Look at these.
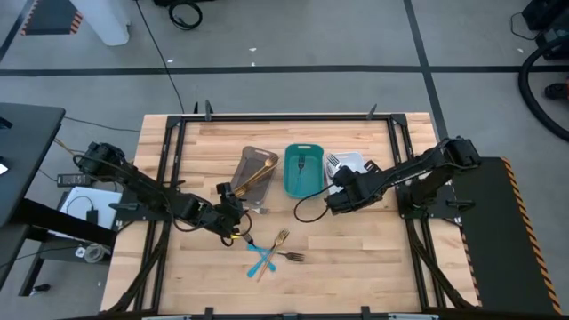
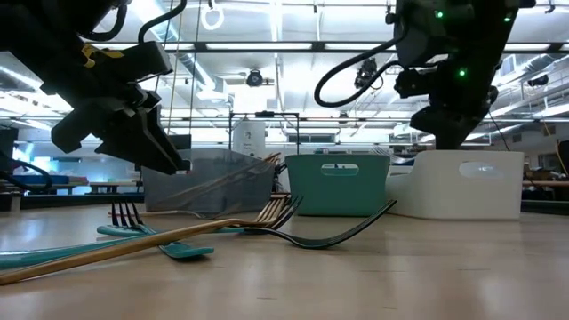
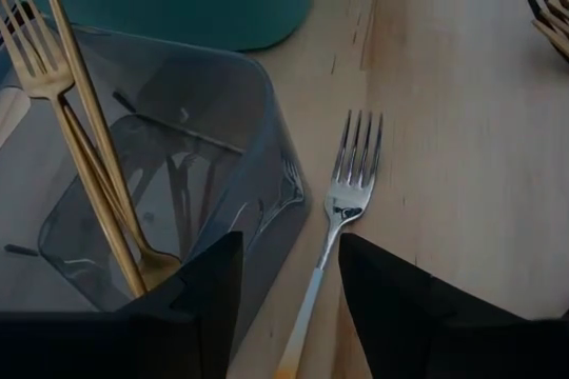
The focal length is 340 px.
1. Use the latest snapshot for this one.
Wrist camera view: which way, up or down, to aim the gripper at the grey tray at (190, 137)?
up
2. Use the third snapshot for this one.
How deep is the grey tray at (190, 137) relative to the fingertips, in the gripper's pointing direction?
126 mm
